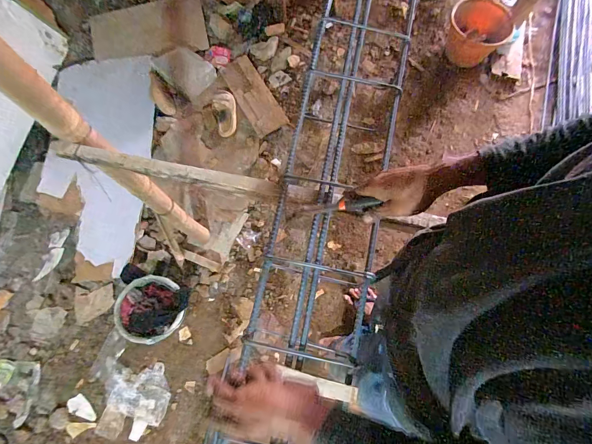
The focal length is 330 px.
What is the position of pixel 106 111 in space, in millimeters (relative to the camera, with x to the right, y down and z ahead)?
(-1024, -598, 1786)

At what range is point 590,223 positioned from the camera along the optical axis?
36.9 cm

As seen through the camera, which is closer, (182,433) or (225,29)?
(182,433)

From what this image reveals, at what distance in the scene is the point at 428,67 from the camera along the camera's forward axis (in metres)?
1.527

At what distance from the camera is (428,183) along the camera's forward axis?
44.5 cm

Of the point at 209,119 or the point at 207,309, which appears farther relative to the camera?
the point at 209,119

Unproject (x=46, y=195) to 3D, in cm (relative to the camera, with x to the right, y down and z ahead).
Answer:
(-115.1, -12.5, 154.2)

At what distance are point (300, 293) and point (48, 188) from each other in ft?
4.117

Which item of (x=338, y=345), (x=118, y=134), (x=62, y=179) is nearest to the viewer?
(x=338, y=345)

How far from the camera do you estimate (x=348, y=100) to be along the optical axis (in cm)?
155.4

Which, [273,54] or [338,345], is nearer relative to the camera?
[338,345]

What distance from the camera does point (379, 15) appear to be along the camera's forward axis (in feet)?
5.794

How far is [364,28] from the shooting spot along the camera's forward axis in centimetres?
163.6

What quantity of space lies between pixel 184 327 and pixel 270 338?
1.224 feet

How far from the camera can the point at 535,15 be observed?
156.3 cm

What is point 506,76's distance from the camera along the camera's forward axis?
4.991 ft

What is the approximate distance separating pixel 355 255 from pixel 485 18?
1.203m

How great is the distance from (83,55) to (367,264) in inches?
71.78

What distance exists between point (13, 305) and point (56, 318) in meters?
0.201

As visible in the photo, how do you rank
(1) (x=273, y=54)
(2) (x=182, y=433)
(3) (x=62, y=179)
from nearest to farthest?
1. (2) (x=182, y=433)
2. (3) (x=62, y=179)
3. (1) (x=273, y=54)

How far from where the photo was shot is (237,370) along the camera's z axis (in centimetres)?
127.2

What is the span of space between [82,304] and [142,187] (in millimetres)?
838

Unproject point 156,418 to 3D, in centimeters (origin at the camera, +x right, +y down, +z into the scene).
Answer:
(-54.2, 76.6, 130.6)
